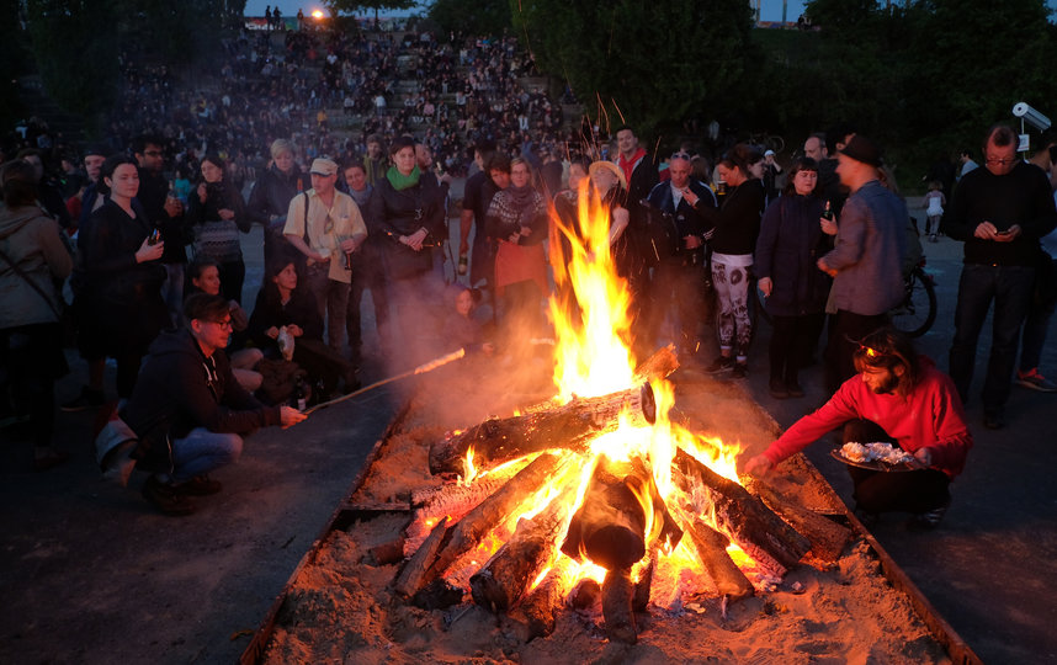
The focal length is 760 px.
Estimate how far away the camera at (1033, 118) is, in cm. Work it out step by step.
Edge pixels: (1013, 105), (1047, 129)
Actual size ≈ 39.9 cm
Apparent size = √((1047 − 1013)² + (129 − 105)²) = 42 px
Distance from the camera = focal length × actual size ÷ apparent size = 760 × 39.9 ÷ 42 = 722.0 cm
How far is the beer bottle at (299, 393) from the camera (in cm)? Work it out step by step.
Edge pixels: (304, 374), (295, 408)
Actual size ≈ 30.6 cm
Apparent size = √((304 − 295)² + (408 − 374)²) = 35 px
Distance from the camera = focal length × actual size ÷ apparent size = 760 × 30.6 ÷ 35 = 664.5 cm
